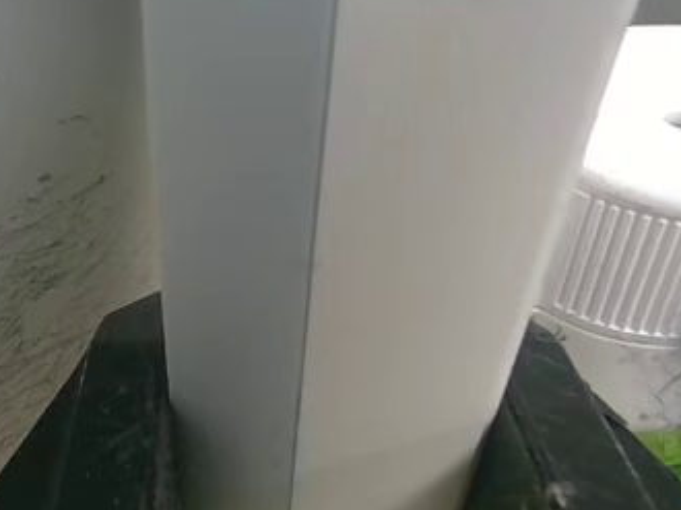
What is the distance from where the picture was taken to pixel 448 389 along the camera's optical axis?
0.211ft

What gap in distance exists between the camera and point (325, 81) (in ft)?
0.161

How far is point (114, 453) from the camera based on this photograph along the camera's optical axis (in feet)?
0.204

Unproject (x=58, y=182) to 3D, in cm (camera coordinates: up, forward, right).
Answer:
(0.9, 9.7, -3.5)

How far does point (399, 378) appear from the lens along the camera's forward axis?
0.062m

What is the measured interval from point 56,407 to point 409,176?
3.7cm

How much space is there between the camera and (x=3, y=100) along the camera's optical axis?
80 mm

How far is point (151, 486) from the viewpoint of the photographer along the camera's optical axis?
0.198ft

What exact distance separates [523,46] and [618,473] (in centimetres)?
3.3

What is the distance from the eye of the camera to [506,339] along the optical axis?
0.063m

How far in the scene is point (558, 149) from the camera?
56mm

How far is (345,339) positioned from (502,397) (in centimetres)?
1.7

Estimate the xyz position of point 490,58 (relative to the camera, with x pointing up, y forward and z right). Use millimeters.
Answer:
(12, 51, 9)

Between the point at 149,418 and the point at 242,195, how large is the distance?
2.2 centimetres

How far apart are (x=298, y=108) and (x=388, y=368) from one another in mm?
21

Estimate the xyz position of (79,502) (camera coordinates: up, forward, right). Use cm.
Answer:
(-1.8, 5.9, -1.9)

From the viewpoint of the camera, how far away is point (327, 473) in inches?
2.61
